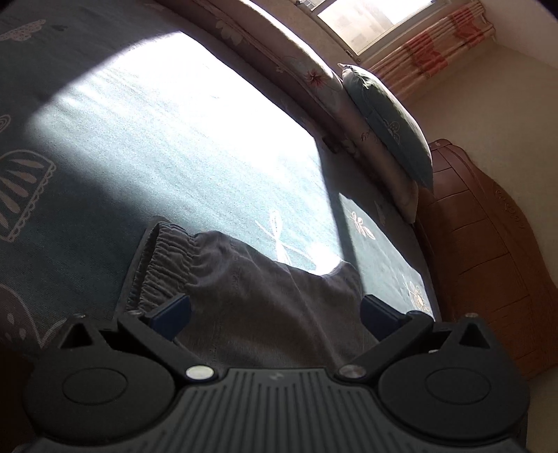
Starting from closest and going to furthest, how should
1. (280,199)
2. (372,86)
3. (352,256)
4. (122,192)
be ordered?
(122,192) < (280,199) < (352,256) < (372,86)

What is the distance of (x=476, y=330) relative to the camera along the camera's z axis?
0.07 meters

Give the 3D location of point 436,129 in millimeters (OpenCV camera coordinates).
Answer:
(1356, -906, 1782)

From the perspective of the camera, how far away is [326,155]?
2.630ft

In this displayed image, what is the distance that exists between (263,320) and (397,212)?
3.909ft

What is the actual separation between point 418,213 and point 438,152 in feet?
2.00

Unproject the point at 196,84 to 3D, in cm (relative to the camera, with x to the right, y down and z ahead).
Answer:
(-16.1, -30.7, 44.6)

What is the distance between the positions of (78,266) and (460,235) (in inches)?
58.75

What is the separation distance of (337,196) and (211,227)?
0.46m

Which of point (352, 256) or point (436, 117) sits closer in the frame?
point (352, 256)

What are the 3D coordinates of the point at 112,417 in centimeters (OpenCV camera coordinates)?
(-3.7, 4.1, 3.9)

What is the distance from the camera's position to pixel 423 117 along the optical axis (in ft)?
6.47

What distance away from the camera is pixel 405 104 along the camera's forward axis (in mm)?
2143

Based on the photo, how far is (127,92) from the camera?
295mm

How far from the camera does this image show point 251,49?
784mm

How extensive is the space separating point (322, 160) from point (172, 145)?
52.1cm

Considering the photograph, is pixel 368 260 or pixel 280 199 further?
pixel 368 260

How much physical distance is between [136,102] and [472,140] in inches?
82.01

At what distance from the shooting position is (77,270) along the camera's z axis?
16.6 cm

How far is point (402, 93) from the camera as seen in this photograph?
200.4cm

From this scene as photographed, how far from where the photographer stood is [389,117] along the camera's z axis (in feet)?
3.08

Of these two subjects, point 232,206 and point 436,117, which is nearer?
point 232,206

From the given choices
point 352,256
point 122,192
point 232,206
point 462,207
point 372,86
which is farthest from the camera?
point 462,207
